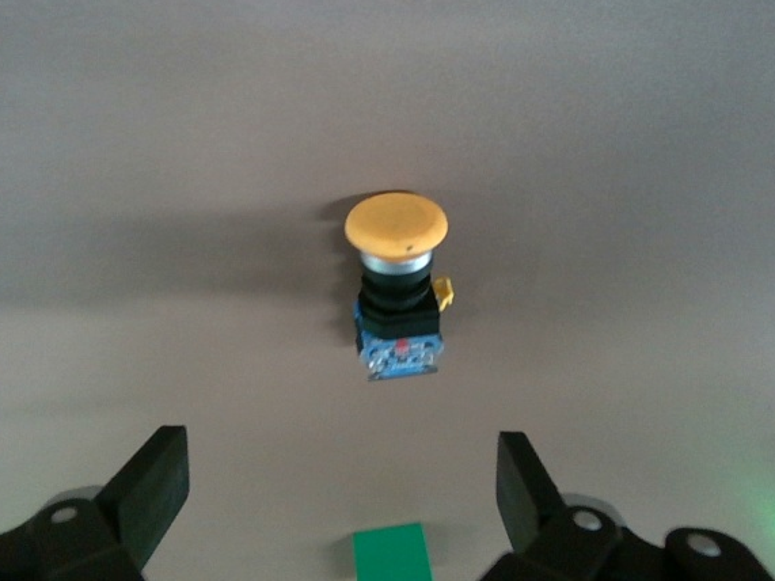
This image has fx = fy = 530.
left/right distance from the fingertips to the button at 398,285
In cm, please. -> 1.9 cm right
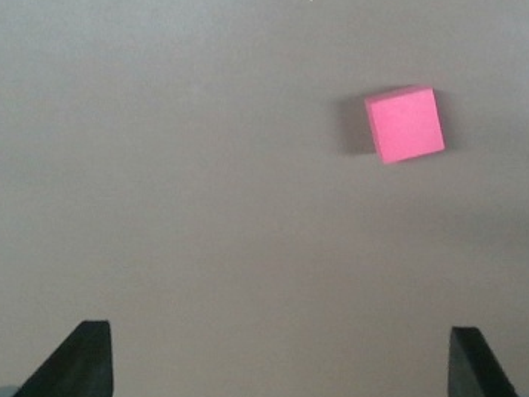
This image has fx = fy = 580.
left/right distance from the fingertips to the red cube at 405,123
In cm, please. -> 9.2 cm right
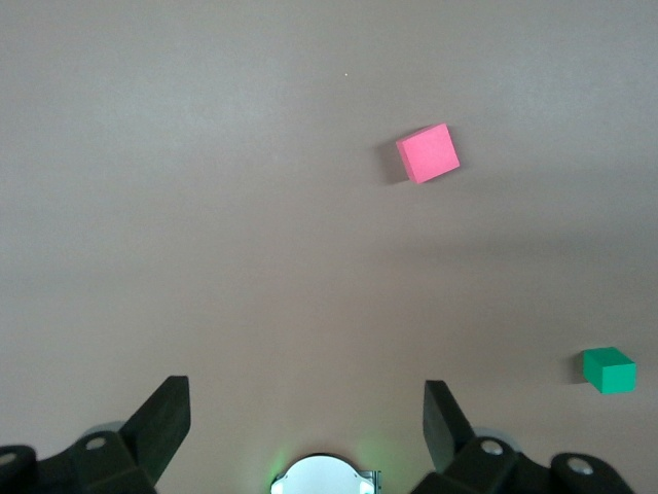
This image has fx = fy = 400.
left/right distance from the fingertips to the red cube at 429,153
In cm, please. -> 13.6 cm right
